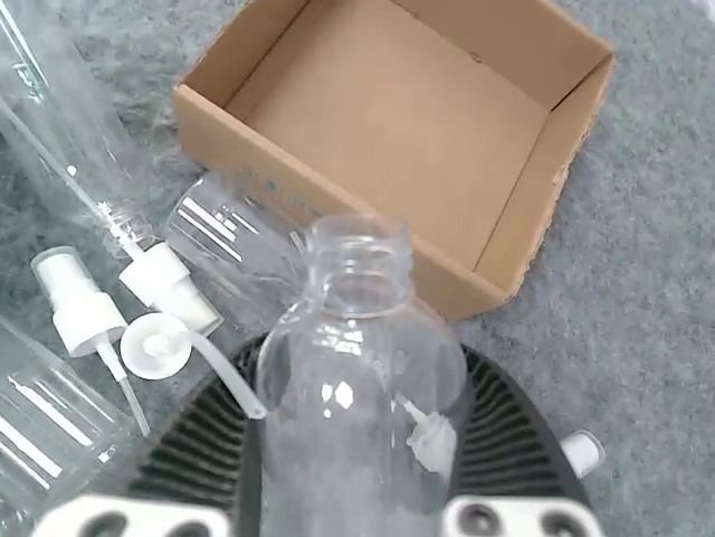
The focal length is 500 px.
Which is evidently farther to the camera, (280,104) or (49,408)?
(280,104)

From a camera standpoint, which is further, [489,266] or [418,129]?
[418,129]

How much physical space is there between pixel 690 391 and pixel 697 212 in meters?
0.123

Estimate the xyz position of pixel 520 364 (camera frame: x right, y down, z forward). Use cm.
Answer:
(7.9, 4.9, 26.2)

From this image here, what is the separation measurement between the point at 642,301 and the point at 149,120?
0.299 meters

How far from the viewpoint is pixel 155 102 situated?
0.871 ft

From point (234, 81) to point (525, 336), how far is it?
0.202 meters

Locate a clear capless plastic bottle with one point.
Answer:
[355, 324]

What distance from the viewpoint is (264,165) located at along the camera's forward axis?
20.9 cm

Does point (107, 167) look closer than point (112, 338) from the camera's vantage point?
No

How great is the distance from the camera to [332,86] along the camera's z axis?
0.287 m

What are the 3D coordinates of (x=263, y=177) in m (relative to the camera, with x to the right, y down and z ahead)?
(-0.046, -0.040, 0.220)

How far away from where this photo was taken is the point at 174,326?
207 millimetres

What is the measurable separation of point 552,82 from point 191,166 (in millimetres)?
212

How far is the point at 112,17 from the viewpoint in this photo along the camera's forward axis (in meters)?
0.275

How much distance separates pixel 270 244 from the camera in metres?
0.247

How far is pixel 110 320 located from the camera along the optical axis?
0.673 ft

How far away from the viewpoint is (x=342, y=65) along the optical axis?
29.2cm
